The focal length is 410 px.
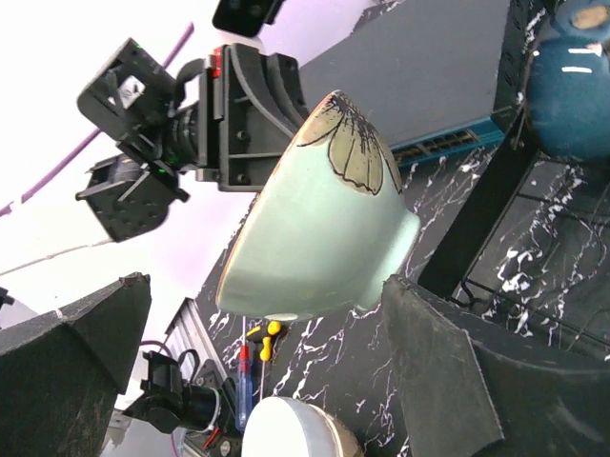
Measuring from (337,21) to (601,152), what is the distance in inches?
26.92

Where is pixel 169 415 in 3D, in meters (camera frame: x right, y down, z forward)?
(-0.183, 0.252, 0.543)

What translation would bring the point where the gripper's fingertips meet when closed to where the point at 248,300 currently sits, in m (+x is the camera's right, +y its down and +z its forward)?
(-0.008, 0.011, 0.022)

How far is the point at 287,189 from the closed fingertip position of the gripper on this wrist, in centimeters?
3.4

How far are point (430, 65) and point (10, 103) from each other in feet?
2.134

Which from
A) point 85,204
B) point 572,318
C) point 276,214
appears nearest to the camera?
point 276,214

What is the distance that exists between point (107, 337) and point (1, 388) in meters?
0.042

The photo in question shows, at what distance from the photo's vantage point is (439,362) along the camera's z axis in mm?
97

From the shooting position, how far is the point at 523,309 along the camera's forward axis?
1.171 feet

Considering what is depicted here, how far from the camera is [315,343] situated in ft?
1.740

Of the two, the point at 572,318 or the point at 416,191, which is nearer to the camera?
the point at 572,318

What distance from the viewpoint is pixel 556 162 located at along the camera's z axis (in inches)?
15.56

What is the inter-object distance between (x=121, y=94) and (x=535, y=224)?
373mm

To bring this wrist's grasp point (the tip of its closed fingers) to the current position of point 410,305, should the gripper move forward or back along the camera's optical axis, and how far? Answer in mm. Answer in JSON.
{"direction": "back", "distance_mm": 31}

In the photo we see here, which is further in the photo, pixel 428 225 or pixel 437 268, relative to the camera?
pixel 428 225

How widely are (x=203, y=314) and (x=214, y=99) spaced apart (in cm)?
59.3

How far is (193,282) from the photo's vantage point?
0.878 m

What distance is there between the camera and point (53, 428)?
8.5 cm

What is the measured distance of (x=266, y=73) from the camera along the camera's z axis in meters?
0.299

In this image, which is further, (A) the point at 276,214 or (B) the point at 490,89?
(B) the point at 490,89

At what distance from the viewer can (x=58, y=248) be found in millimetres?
372

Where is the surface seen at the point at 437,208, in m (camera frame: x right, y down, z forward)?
(0.150, -0.022, 0.479)

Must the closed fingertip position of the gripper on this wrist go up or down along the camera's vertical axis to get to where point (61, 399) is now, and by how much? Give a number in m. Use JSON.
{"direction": "down", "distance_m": 0.019}

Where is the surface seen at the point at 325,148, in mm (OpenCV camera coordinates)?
(7, -29, 151)

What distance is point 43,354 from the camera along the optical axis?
8.1 centimetres

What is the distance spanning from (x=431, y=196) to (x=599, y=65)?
0.771ft

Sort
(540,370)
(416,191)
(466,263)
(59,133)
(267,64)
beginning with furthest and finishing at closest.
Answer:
1. (59,133)
2. (416,191)
3. (466,263)
4. (267,64)
5. (540,370)
